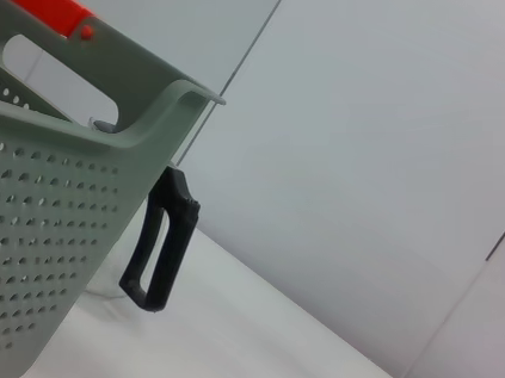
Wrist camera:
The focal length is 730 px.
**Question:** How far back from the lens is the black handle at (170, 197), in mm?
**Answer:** 546 mm.

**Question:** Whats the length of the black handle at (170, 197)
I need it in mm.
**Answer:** 105 mm.

